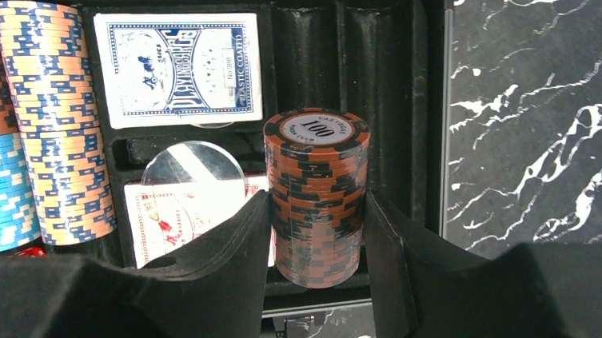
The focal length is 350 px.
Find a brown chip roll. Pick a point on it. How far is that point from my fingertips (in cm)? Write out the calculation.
Where the fingertips would meet: pixel (319, 194), depth ~ 14.9 cm
Brown chip roll: pixel (316, 195), depth ~ 12.2 cm
Ahead = object depth - fingertip depth = 12.2 - 14.9 = -2.7 cm
Right of the fingertips ~ -0.1 cm
Down from the fingertips ~ -0.3 cm
Distance = sqrt(ahead**2 + right**2 + down**2) = sqrt((-2.7)**2 + (-0.1)**2 + (-0.3)**2) = 2.7 cm
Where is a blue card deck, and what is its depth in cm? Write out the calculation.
Pixel: (178, 69)
Opposite edges: (101, 71), (259, 64)
Span in pixels = sqrt((259 - 101)**2 + (71 - 64)**2) = 158 px
Physical span ~ 9.2 cm
Depth = focal length * physical span / span in pixels = 350 * 9.2 / 158 = 20.4 cm
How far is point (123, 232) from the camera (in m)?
0.23
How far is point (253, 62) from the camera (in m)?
0.21
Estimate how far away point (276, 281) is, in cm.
23.2
